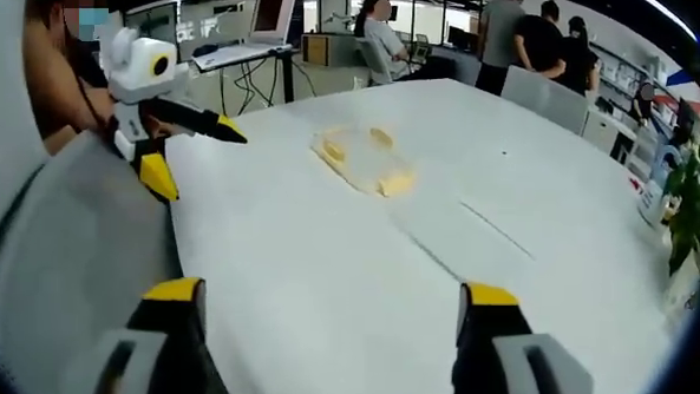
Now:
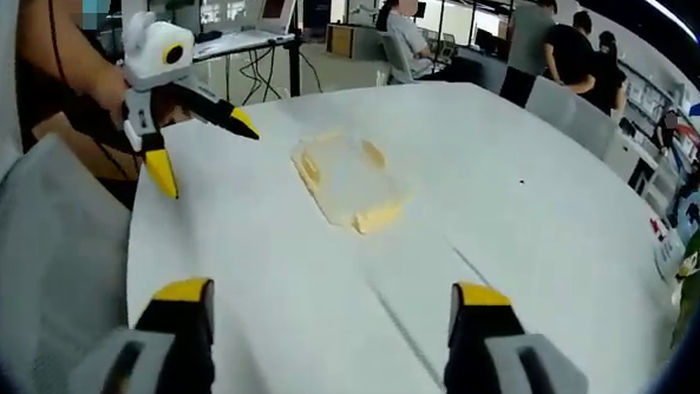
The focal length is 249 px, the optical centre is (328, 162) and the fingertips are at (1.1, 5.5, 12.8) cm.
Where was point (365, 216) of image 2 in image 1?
[387, 183]
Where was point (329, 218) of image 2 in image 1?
[357, 187]
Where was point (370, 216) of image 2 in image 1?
[390, 183]
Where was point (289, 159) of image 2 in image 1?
[309, 149]
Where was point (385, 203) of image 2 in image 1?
[399, 173]
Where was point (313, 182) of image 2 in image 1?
[338, 162]
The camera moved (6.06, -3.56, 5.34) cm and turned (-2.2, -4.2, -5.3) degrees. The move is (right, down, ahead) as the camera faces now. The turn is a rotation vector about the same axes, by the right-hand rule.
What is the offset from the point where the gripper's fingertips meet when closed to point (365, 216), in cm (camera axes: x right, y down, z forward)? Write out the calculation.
Match in image 1: (387, 183)
Lens distortion: small
Corrected for the turn = (387, 183) rotated by (2.2, 4.2, 5.3) degrees = (405, 180)
Shift in x = 405 − 365 = 40 px
Pixels from centre = 405 − 328 = 77 px
Depth = (focal length × move right − pixels from centre × move ahead) / shift = (249 × 6.06 − 77 × 5.34) / 40 = (1508.94 − 411.18) / 40 = 1097.76 / 40 = 27.4 cm
Right of the camera ≈ 4.2 cm
Down from the camera ≈ 6.1 cm
From the fingertips = (right, down, depth) − fingertips = (4.2, 6.1, 27.4) − (1.1, 5.5, 12.8) = (3.1, 0.6, 14.6) cm
Would closing now pinch that exact spot? no
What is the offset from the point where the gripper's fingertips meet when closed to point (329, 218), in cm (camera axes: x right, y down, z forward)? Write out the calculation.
Match in image 1: (357, 187)
Lens distortion: small
Corrected for the turn = (357, 187) rotated by (2.2, 4.2, 5.3) degrees = (374, 181)
Shift in x = 374 − 329 = 45 px
Pixels from centre = 374 − 328 = 46 px
Depth = (focal length × move right − pixels from centre × move ahead) / shift = (249 × 6.06 − 46 × 5.34) / 45 = (1508.94 − 245.64) / 45 = 1263.3 / 45 = 28.1 cm
Right of the camera = (x − centre x) × depth / focal length = (329 − 328) × 28.1 / 249 = 0.1 cm
Down from the camera = (y − centre y) × depth / focal length = (218 − 162) × 28.1 / 249 = 6.3 cm
From the fingertips = (right, down, depth) − fingertips = (0.1, 6.3, 28.1) − (1.1, 5.5, 12.8) = (-1.0, 0.8, 15.3) cm
Would closing now pinch that exact spot? no
